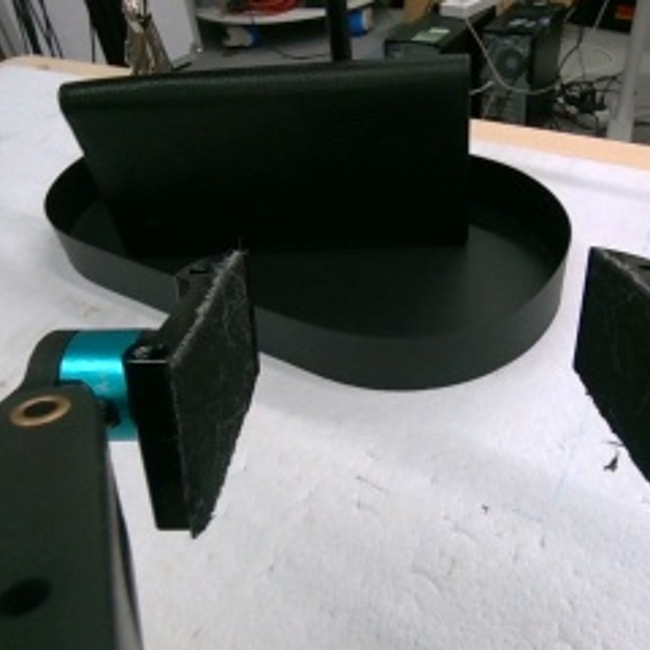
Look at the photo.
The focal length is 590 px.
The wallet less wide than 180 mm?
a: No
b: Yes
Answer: b
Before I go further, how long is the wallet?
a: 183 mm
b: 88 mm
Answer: a
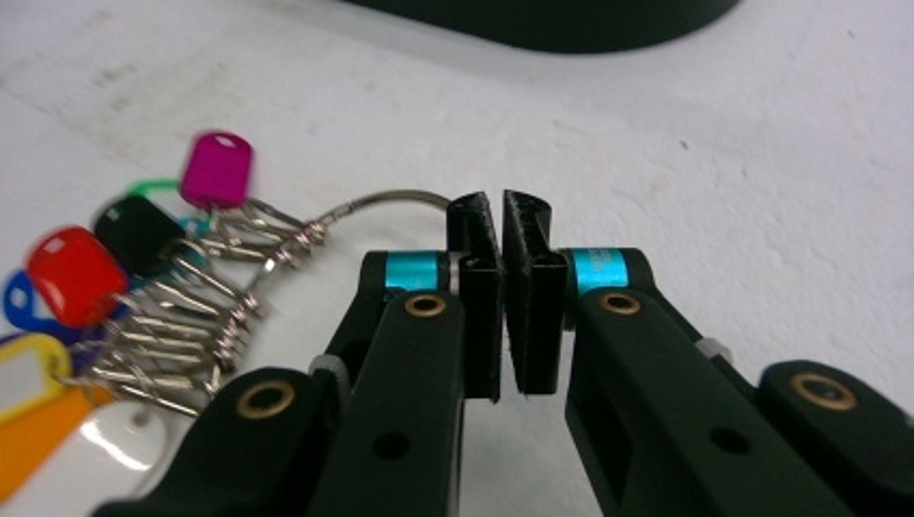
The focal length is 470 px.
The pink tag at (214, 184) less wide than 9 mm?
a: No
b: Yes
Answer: a
